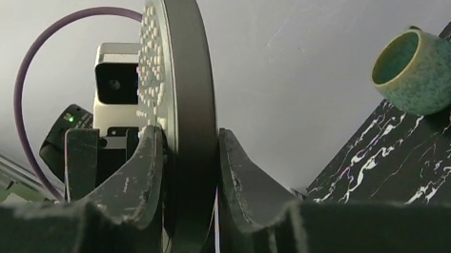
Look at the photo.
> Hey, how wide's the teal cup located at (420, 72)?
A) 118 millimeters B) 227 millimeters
A) 118 millimeters
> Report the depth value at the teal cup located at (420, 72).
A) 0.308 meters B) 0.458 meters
B) 0.458 meters
